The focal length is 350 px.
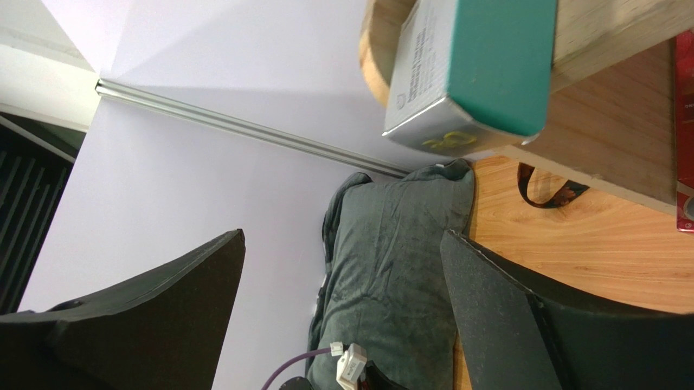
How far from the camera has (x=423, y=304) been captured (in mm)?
765

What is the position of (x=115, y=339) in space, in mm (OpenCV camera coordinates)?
(-44, 28, 67)

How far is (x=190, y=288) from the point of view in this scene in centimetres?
9.7

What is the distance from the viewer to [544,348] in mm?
69

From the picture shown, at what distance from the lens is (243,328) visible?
87.4cm

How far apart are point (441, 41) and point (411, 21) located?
4.2cm

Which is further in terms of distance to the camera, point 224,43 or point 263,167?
point 263,167

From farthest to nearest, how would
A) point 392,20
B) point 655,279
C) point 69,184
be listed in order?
1. point 69,184
2. point 655,279
3. point 392,20

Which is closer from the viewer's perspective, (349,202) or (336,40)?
(336,40)

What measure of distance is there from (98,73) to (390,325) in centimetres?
87.6

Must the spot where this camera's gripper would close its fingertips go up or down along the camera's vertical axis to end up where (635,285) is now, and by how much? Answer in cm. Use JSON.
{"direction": "down", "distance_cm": 10.6}

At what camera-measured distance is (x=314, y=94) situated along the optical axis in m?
0.713

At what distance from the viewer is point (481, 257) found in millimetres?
104

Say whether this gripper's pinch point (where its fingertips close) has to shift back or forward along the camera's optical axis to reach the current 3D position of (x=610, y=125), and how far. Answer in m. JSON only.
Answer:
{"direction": "forward", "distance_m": 0.069}

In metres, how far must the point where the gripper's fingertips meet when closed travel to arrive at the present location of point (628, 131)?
0.208

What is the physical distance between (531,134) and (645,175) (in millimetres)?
166

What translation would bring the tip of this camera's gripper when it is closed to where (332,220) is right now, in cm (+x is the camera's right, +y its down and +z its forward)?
(-2.8, 5.4, 80.1)

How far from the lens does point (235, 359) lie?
859 mm

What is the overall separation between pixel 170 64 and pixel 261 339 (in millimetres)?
673

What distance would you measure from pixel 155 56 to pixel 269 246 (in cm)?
50.5

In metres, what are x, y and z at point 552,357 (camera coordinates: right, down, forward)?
(0.040, 0.032, 0.067)

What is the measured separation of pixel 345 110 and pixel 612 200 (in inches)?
19.81

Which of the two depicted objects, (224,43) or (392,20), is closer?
(392,20)

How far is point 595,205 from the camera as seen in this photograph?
1.800 ft

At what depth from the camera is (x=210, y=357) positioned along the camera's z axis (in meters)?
0.111

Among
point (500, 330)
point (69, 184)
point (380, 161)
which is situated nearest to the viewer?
point (500, 330)

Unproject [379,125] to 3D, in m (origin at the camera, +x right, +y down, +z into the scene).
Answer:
(0.084, -0.154, 0.790)
